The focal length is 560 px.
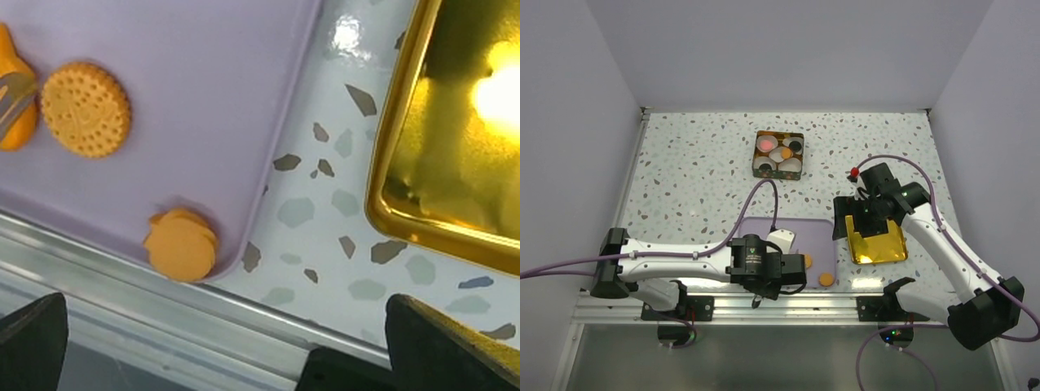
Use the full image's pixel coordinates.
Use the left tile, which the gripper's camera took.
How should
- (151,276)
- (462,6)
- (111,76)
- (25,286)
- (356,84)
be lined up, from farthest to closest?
1. (25,286)
2. (151,276)
3. (111,76)
4. (356,84)
5. (462,6)

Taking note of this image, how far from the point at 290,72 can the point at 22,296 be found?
9.76 inches

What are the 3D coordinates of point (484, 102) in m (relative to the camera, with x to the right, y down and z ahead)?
(0.092, -0.038, 0.235)

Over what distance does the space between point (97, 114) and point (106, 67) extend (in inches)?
0.90

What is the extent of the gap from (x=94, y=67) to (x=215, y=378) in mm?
210

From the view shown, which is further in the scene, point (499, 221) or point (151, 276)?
point (151, 276)

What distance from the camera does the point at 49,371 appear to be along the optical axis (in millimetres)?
129

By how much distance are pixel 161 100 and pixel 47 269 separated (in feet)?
0.507

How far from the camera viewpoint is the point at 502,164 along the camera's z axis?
0.245 meters

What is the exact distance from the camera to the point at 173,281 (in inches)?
13.01

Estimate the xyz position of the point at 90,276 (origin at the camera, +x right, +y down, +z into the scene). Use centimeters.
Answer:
(-10.9, 5.2, 34.6)

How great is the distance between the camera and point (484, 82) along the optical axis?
0.231 metres

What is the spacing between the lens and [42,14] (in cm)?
26.8

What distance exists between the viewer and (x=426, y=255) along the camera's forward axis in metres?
0.278

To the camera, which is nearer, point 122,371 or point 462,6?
point 462,6

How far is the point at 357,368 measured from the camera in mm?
315

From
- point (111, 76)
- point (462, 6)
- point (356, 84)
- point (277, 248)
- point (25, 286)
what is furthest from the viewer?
point (25, 286)

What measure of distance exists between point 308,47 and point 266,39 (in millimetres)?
19

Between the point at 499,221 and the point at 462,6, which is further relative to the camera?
the point at 499,221

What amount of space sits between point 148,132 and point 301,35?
0.093m

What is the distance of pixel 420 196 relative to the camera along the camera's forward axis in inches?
10.27

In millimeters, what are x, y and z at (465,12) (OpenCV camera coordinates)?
(79, -70, 221)

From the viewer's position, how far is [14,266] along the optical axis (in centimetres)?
36.1
